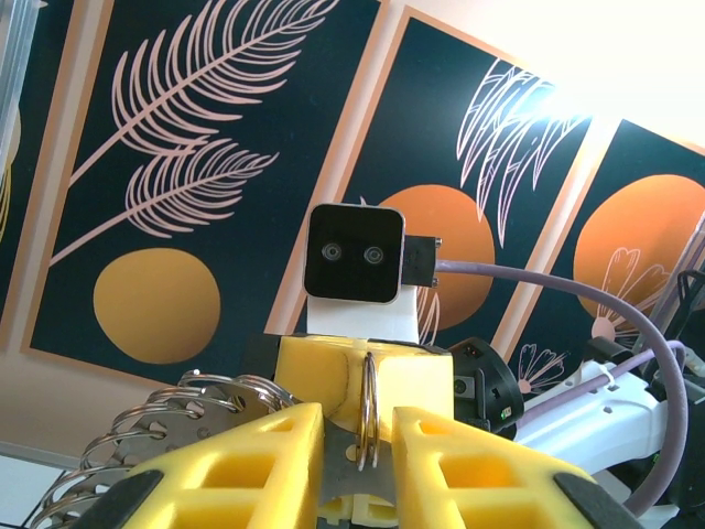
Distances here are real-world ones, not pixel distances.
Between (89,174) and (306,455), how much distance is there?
62.6cm

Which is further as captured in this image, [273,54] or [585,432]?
[273,54]

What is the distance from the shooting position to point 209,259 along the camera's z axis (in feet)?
2.035

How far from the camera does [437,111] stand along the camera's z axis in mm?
607

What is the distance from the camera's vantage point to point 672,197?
681mm

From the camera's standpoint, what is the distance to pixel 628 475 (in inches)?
14.04

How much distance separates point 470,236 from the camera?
2.158 feet

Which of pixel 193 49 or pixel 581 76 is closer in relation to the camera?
pixel 193 49

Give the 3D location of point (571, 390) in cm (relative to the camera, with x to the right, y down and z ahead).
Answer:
(16.5, 9.3, 32.4)

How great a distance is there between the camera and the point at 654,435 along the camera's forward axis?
0.311 metres

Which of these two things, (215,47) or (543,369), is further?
(543,369)

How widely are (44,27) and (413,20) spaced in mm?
461

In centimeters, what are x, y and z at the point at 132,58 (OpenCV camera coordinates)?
(-27.6, -26.4, 54.7)

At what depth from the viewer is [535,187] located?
2.135 feet

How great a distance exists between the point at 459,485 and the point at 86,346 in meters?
0.690

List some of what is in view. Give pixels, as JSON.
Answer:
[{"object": "keyring", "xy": [368, 414]}]

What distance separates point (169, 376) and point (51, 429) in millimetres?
194

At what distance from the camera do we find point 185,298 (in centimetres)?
62.9
